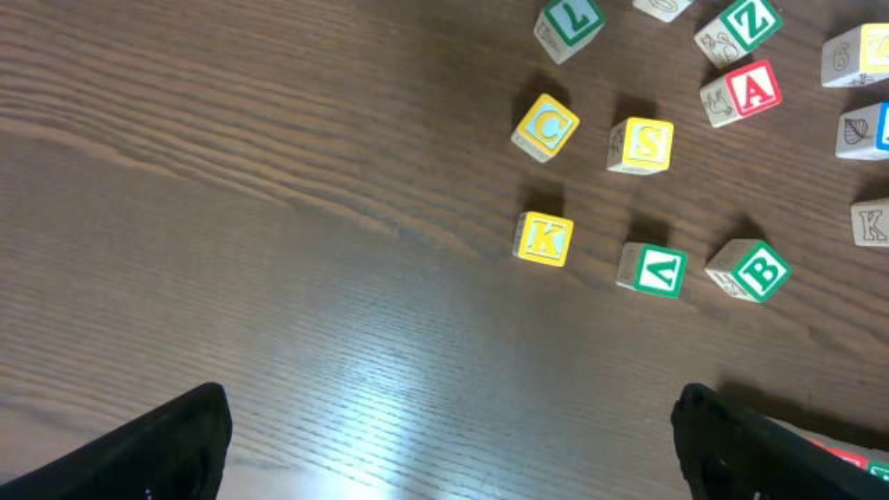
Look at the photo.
If the screen darkens row by row starting at the top, which of the yellowish cube at (x=545, y=229) or the light-wood cube at (x=856, y=50) goes dark first? Answer in JSON.
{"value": "the light-wood cube"}
If a wiper moved leftward across the whole photo, which would it pass later, the light-wood cube at (x=856, y=50) or the yellowish cube at (x=545, y=229)? Answer in JSON.
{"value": "the yellowish cube"}
Seen from the camera, does reaching the light-wood cube at (x=856, y=50) from its right put the hand between the yellowish cube at (x=545, y=229) and the light-wood cube at (x=856, y=50)? Answer in JSON.
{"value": "no"}
A scanner reads this picture one horizontal line at a time, beginning with the bottom line. Which of the yellowish cube at (x=545, y=229) or the light-wood cube at (x=856, y=50) does it reach first? Answer in JSON.
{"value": "the yellowish cube"}
